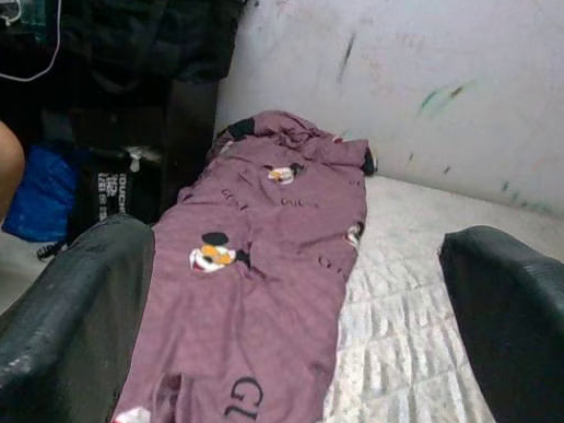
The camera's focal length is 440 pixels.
<question>closer one? point (509, 326) / point (102, 194)</question>
<answer>Going with point (509, 326).</answer>
<question>Please compute the straight-line distance between point (509, 326) and point (327, 300). Round it.</question>
<answer>The distance is about 0.67 m.</answer>
<question>How far into the scene is point (314, 190), counting from the camera? Round it.</question>
<answer>Close to 1.11 m.</answer>
<question>Relative to the camera, is point (178, 63) nearer than point (327, 300)? Write 1 for yes and 0 for no.</question>
<answer>0</answer>
<question>In terms of distance to the camera, which is greater: point (53, 361) or point (355, 66)?</question>
<answer>Point (355, 66), by depth.</answer>
<question>Point (314, 190) is how far from point (355, 66)? Round it.</question>
<answer>Straight line: 0.46 m.</answer>
<question>What's the distance between point (102, 194) and point (178, 63)? Round it.</question>
<answer>Straight line: 0.44 m.</answer>
